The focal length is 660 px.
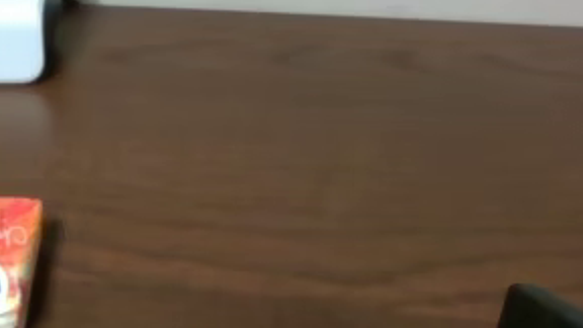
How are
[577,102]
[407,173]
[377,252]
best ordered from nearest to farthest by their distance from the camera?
[377,252] → [407,173] → [577,102]

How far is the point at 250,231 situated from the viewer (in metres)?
0.361

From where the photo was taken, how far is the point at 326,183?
1.319 ft

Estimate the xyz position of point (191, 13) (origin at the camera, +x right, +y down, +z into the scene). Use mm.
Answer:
(-91, -138, 588)

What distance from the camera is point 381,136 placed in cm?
44.9

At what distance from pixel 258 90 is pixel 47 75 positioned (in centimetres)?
16.0

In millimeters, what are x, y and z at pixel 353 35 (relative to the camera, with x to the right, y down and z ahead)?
(50, -109, 571)

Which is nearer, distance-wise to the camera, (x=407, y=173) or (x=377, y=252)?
(x=377, y=252)

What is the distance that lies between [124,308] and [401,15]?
1.308 ft

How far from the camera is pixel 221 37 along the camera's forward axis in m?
0.549

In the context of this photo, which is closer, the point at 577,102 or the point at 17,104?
the point at 17,104

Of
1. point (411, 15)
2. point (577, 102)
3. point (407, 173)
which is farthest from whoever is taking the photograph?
point (411, 15)

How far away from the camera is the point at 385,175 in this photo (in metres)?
0.416

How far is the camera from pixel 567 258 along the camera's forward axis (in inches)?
14.72

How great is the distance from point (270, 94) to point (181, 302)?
20.6 centimetres

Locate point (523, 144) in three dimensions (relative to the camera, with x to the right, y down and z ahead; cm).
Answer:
(14.4, -1.4, 45.8)

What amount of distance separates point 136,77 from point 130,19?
10.9 centimetres

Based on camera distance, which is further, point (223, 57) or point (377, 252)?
point (223, 57)

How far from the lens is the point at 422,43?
0.570 meters

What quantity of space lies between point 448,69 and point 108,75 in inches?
10.29

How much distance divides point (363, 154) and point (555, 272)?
122 mm

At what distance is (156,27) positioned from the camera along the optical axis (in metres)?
0.558

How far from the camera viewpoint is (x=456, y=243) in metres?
0.372
